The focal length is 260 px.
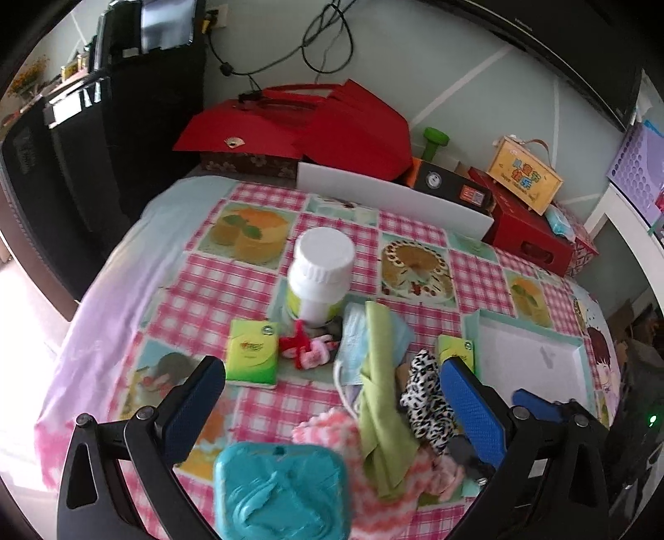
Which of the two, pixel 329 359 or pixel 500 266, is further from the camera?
pixel 500 266

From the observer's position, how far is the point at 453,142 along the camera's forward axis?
57.9 centimetres

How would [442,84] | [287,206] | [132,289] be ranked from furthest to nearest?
1. [442,84]
2. [287,206]
3. [132,289]

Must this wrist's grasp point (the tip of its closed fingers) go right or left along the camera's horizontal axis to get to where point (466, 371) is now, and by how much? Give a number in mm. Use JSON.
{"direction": "right", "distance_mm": 55}

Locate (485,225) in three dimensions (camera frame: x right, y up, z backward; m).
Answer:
(0.314, 0.123, -0.440)

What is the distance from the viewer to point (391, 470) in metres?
0.148

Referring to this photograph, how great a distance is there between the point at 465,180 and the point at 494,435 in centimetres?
46.8

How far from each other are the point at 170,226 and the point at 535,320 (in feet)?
1.967

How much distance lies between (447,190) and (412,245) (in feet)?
0.513

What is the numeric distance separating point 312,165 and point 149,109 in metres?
0.391

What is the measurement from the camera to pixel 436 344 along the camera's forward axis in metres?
0.264

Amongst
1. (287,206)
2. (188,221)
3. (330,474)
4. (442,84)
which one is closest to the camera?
(330,474)

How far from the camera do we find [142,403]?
0.174 metres

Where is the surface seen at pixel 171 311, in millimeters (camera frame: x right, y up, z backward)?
(-174, -28, -238)

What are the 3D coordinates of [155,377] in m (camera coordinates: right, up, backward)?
(-0.171, -0.089, -0.193)

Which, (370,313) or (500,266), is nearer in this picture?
(370,313)

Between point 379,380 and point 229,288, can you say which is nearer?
point 379,380

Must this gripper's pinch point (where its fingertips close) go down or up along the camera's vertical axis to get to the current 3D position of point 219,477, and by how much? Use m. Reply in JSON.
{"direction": "down", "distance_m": 0.075}

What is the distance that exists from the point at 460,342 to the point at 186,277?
326mm

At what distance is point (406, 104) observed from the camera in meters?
0.529

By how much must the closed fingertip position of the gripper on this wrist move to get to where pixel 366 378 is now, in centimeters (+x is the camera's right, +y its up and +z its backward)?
(3.0, -4.2, -7.2)

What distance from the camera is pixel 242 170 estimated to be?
56.0 cm

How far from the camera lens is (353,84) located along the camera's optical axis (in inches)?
18.85

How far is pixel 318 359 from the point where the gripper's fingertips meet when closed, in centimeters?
10.1

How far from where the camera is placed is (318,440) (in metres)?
0.172

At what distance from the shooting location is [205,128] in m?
0.432

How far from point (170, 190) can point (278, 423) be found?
1.336 feet
